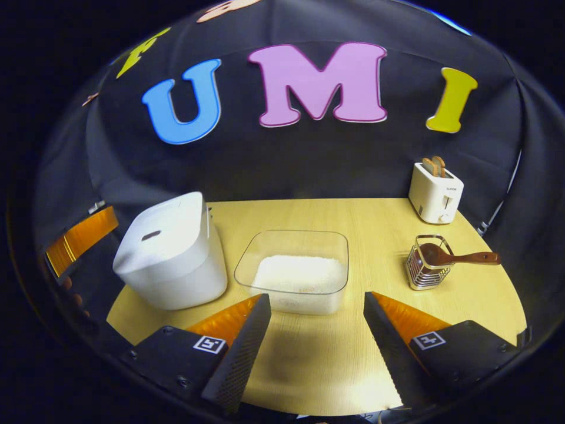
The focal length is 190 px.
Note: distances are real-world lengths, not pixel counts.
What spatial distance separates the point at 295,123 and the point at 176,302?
1.867 feet

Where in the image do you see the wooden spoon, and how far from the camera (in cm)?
(458, 257), 20.5 cm

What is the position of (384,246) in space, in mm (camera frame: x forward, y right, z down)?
(434, 261, 101)

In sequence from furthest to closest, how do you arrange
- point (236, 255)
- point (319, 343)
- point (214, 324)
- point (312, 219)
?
point (312, 219) → point (236, 255) → point (319, 343) → point (214, 324)

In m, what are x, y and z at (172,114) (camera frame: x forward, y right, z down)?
(0.457, -0.371, -0.353)

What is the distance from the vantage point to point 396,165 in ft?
1.759

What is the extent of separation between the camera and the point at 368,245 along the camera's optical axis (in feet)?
1.476

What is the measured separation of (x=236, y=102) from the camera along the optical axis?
0.444 meters

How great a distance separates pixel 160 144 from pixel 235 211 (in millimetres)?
421

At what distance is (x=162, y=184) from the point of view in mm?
631

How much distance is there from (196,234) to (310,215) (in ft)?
1.355

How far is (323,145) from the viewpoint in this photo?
0.525m

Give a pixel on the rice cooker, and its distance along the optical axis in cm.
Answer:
(173,253), 25.3 cm

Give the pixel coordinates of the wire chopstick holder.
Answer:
[425, 272]

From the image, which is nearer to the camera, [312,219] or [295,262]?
[295,262]

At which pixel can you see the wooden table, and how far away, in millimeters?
(379, 229), 497 millimeters

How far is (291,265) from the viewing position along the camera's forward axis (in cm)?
40.3

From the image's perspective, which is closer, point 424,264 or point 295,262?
point 424,264

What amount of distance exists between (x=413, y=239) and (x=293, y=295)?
1.267 ft

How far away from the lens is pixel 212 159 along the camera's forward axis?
23.98 inches

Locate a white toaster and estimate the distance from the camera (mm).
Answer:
[436, 191], 407 mm

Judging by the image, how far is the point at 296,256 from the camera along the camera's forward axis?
1.396 ft
